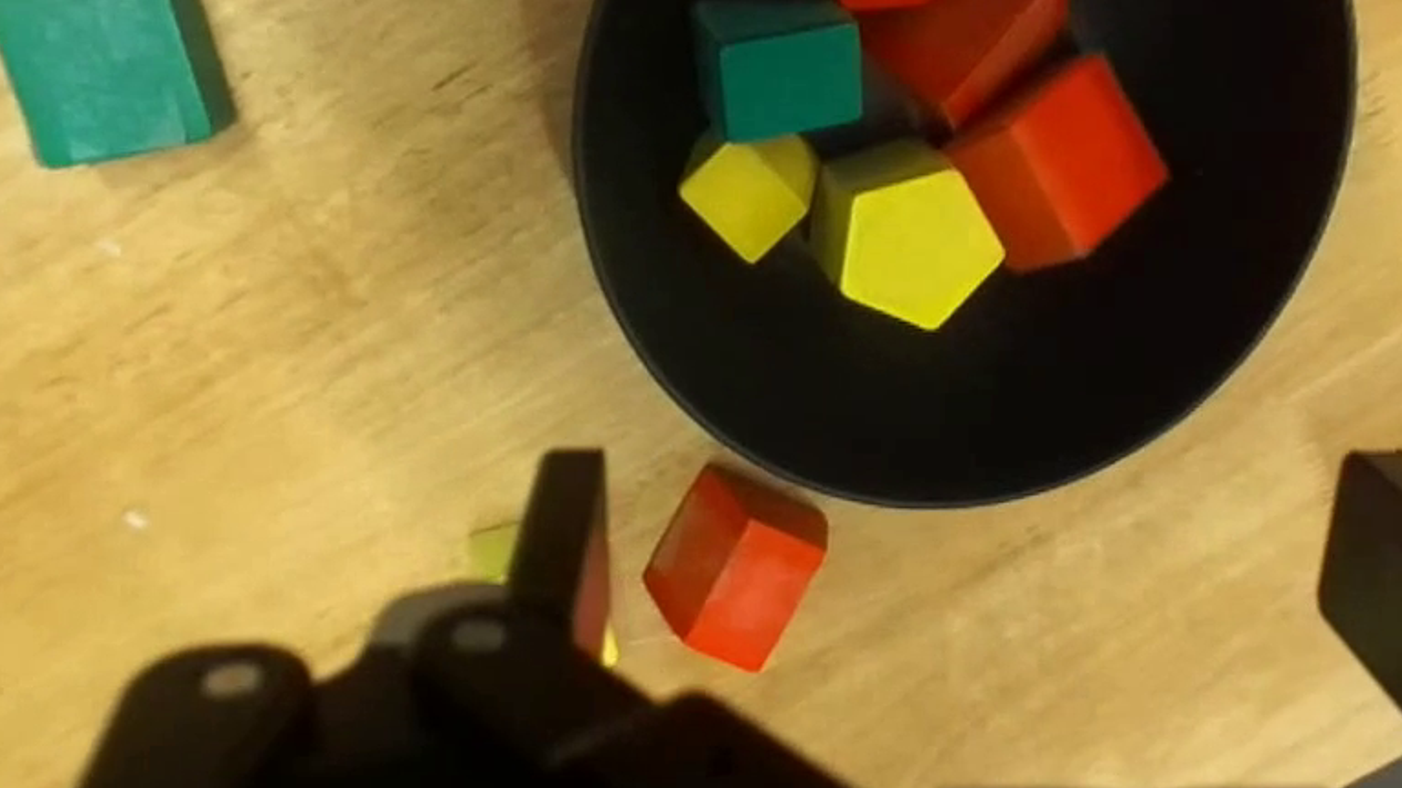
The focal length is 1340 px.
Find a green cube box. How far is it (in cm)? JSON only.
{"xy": [105, 44], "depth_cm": 28.5}
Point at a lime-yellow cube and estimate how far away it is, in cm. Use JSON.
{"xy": [909, 249], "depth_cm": 31.3}
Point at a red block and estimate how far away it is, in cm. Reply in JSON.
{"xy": [739, 556], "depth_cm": 34.5}
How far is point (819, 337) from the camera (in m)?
0.345
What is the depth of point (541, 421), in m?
0.359
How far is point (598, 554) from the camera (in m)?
0.142
